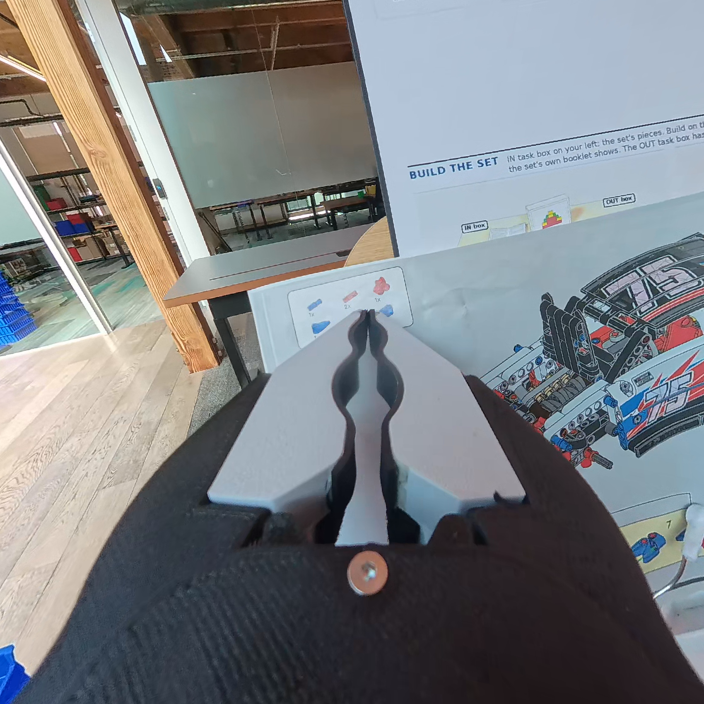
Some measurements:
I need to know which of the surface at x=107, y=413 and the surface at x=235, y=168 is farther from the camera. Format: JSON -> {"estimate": "surface at x=235, y=168"}
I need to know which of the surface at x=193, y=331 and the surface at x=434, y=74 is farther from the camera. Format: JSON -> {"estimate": "surface at x=193, y=331"}
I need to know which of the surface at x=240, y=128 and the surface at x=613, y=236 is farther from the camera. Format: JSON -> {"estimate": "surface at x=240, y=128"}
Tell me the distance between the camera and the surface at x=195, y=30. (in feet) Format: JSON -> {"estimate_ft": 10.4}
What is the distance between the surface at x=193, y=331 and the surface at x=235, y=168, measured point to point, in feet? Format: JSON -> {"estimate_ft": 5.8}
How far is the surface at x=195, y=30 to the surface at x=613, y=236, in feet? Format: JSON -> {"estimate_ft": 14.8}
